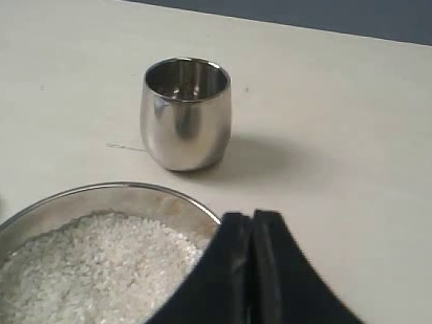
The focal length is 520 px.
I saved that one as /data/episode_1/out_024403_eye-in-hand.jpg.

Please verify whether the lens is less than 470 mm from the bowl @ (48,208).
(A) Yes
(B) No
(A)
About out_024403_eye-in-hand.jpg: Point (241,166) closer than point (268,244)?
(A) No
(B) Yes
(A)
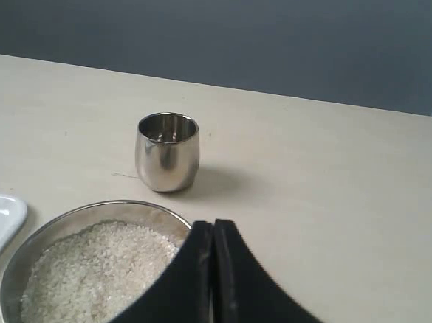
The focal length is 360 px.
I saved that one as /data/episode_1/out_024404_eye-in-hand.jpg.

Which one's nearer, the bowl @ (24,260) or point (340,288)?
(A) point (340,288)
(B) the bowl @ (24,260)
(B)
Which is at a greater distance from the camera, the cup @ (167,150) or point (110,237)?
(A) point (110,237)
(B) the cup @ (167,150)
(B)
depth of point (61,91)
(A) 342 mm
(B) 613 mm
(B)
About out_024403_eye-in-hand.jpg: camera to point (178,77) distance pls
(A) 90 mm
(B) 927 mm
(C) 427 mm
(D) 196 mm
(C)
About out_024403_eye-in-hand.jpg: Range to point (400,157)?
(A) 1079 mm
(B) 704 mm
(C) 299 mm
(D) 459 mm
(D)
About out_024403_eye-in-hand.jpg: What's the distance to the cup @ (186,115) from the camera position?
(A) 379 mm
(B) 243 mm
(A)
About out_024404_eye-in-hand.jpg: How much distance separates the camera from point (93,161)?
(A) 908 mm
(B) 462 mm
(B)
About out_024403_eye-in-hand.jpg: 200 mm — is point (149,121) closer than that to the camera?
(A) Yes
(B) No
(B)
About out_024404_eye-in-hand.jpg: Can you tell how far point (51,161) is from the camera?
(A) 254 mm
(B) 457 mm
(B)
